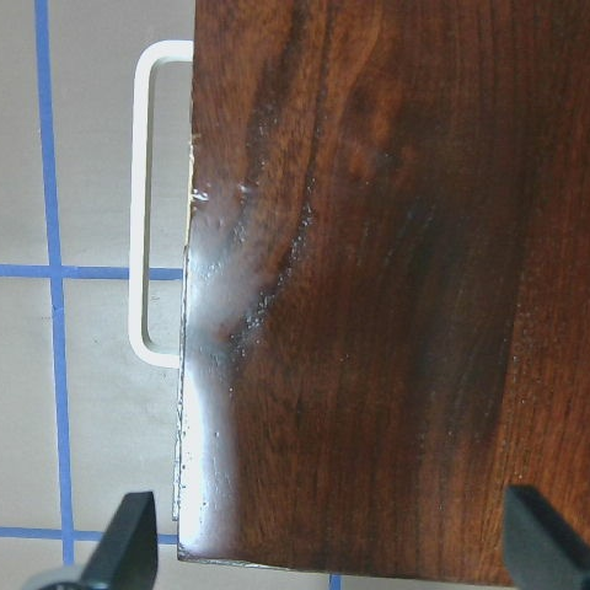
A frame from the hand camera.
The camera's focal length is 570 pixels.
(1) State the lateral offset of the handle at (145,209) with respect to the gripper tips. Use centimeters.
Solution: Left 8.4 cm.
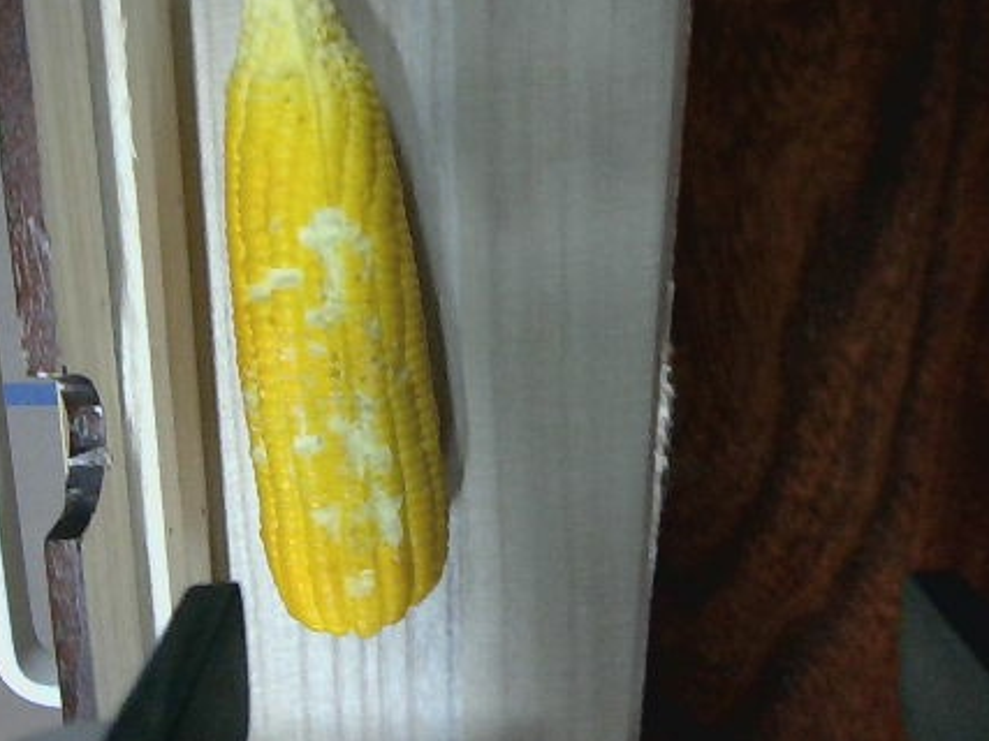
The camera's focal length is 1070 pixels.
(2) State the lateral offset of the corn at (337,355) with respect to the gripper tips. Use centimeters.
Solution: Left 4.7 cm.
